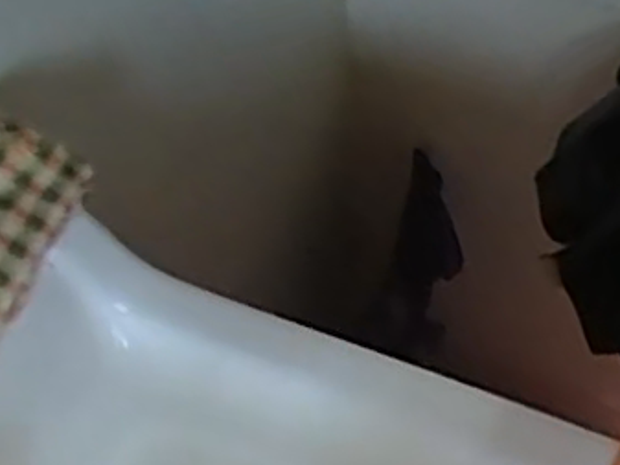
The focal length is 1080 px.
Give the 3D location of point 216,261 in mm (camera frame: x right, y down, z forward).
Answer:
(-92, 29, 1087)

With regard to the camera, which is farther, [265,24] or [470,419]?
[265,24]

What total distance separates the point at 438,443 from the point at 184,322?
131mm

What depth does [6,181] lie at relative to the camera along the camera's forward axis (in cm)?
48.5

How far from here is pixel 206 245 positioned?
1.068m

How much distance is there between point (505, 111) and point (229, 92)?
273 millimetres

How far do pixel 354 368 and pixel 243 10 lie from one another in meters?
0.422

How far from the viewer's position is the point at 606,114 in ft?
2.226

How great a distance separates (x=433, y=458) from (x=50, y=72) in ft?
1.688

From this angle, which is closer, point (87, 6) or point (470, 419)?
point (470, 419)

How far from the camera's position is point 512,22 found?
92.5cm

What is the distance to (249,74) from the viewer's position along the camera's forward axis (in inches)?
36.01

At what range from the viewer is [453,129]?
103.0 cm

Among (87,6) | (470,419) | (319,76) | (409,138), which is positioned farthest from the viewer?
(409,138)

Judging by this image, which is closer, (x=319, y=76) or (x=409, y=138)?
(x=319, y=76)

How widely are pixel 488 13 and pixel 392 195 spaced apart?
253 mm

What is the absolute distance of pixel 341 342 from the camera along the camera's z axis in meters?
0.498

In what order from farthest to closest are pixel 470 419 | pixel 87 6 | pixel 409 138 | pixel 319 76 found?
pixel 409 138, pixel 319 76, pixel 87 6, pixel 470 419

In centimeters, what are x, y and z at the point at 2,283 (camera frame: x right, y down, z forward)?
(-12.8, 2.1, 46.7)

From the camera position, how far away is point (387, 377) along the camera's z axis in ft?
1.609

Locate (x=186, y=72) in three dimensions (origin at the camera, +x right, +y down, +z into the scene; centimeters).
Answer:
(-10.0, -13.0, 88.3)

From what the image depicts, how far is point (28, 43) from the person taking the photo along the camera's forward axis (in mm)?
826

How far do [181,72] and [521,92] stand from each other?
328mm
